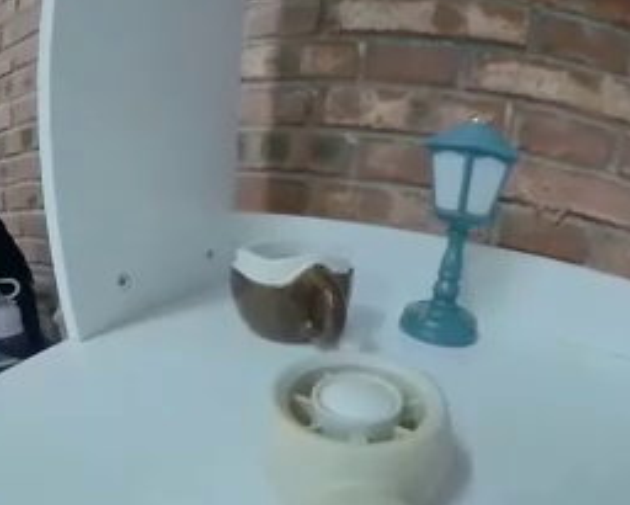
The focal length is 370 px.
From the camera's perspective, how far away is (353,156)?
1.613ft

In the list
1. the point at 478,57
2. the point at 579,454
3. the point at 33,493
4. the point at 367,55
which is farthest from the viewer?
the point at 367,55

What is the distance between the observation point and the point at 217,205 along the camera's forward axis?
1.471 ft

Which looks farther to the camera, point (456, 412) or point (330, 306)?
point (330, 306)

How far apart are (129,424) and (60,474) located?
5.0cm

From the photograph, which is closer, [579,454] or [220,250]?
[579,454]

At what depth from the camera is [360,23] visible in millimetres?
460

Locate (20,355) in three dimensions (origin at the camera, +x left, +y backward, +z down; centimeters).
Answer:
(49.2, -52.9, 13.7)

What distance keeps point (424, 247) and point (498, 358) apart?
14.6cm

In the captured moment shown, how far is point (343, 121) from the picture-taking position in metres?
0.489

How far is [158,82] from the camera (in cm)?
33.9

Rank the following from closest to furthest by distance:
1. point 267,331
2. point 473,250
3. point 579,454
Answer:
point 579,454 → point 267,331 → point 473,250

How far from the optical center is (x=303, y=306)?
27.3 centimetres

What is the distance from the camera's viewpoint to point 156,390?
235 millimetres

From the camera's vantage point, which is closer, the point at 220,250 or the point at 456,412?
the point at 456,412

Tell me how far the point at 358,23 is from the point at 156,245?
356 millimetres

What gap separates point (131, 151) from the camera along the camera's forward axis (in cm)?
32.2

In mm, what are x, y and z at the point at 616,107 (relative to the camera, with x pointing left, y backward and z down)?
(-337, -365, -194)

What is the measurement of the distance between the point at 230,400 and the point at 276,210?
13.77 inches

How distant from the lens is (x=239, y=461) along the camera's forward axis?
175 mm

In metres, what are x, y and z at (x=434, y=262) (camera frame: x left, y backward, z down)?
(-0.128, -0.394, 0.007)

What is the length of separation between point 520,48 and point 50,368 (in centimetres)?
56.3

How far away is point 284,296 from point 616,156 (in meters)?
0.416
